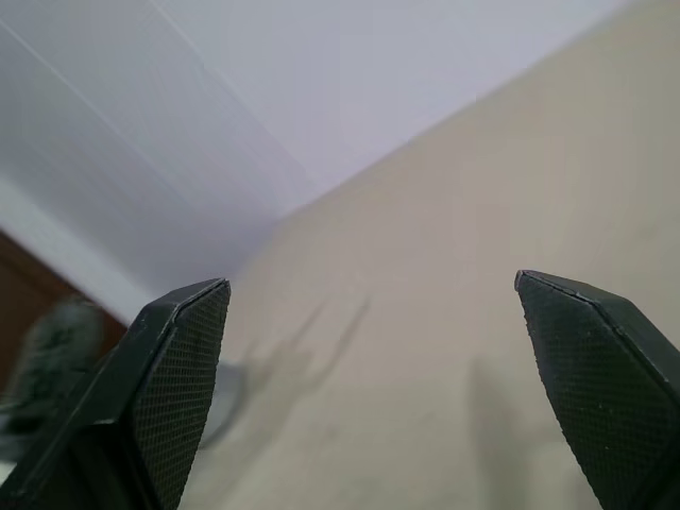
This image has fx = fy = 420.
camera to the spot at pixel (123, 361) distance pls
Approximately 64 mm.
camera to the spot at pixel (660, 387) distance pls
Approximately 60 mm.
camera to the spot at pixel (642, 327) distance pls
Approximately 68 mm.
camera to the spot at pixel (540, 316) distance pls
Approximately 93 mm.
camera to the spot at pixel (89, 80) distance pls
Approximately 824 mm.
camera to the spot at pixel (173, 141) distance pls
Approximately 861 mm.
